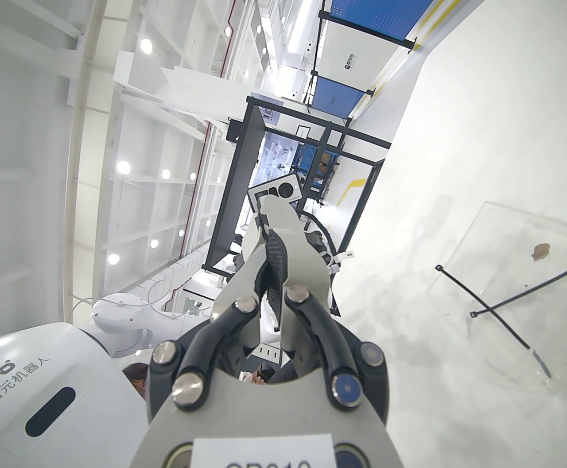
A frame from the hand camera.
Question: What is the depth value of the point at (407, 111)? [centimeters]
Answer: 45.2 centimeters

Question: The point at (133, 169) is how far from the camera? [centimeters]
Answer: 254.4 centimeters

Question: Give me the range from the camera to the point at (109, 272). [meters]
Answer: 2.705 meters

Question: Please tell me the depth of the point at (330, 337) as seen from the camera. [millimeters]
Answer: 68 millimeters

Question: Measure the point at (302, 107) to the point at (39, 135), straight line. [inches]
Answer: 110.9 inches

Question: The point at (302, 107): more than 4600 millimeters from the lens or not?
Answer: no

